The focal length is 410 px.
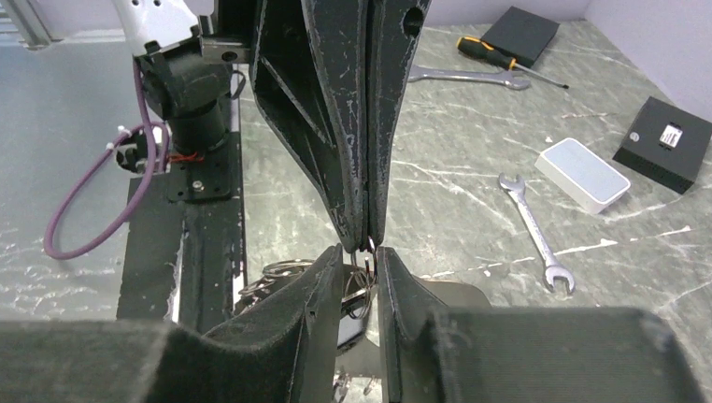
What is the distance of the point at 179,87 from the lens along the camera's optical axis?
415 millimetres

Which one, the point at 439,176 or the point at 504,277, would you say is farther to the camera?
the point at 439,176

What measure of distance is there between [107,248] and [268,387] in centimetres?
45.9

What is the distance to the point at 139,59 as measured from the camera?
1.384 feet

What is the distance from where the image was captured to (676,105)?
654 millimetres

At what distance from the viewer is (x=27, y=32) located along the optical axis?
0.644 meters

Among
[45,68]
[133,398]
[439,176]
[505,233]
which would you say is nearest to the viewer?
[133,398]

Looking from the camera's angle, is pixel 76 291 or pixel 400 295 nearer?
pixel 400 295

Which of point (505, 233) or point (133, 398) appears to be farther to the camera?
point (505, 233)

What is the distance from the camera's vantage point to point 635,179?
54.0 cm

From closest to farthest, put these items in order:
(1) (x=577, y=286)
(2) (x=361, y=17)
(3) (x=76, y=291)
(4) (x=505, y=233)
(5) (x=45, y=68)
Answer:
(2) (x=361, y=17) → (3) (x=76, y=291) → (1) (x=577, y=286) → (4) (x=505, y=233) → (5) (x=45, y=68)

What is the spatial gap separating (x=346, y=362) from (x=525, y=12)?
723 mm

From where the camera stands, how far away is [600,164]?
0.523 meters

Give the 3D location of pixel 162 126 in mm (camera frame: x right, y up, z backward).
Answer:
(-249, 96, -534)

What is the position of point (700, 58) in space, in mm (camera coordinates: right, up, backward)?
(544, 226, -610)

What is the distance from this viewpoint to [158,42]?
0.399 meters

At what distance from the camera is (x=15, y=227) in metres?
0.449

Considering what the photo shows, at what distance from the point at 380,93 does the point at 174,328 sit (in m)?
0.109

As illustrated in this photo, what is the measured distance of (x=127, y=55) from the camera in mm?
651

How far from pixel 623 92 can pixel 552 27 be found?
0.592 ft

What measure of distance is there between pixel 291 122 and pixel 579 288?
0.402 m

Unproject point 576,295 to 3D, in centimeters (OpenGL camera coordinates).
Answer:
(24.1, -10.3, -42.7)

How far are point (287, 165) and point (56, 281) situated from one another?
0.269m
